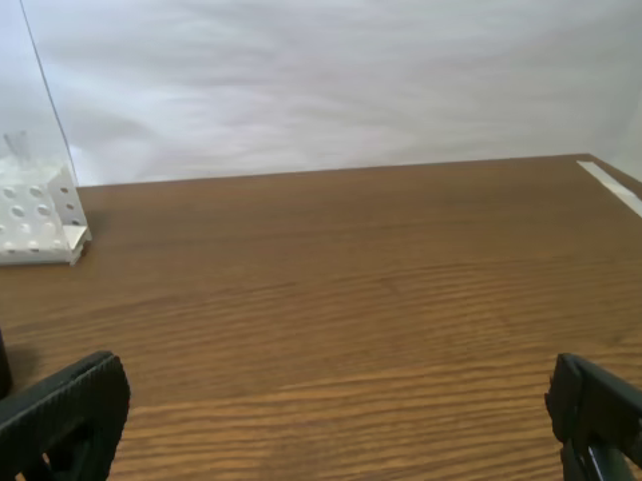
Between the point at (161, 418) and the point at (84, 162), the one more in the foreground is the point at (161, 418).
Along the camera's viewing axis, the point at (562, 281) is 414 mm out.
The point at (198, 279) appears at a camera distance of 418 mm.
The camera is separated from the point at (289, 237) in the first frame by 484 mm.
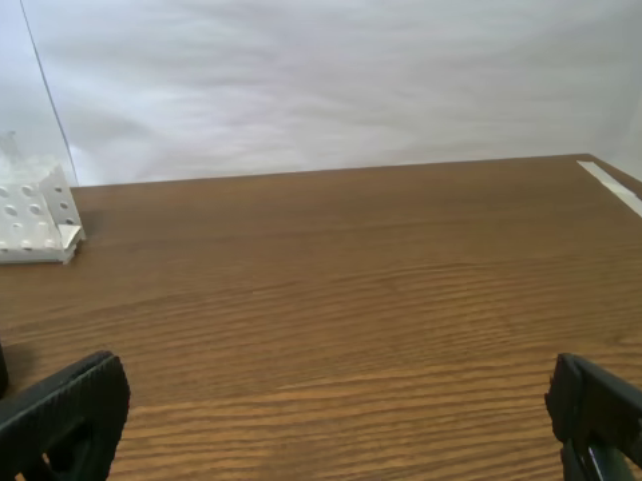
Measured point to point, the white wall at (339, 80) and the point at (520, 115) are 288 mm apart.
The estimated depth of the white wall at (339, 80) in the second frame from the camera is 575 mm.
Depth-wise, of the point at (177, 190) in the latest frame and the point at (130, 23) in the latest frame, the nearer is the point at (130, 23) in the latest frame.
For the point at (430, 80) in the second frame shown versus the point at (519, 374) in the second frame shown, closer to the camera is the point at (519, 374) in the second frame shown.
